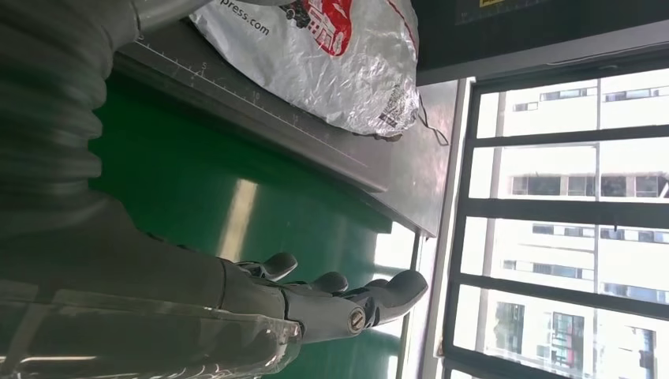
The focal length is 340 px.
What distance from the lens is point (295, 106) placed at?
273 mm

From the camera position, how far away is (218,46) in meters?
0.21

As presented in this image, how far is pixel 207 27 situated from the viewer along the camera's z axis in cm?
19.9
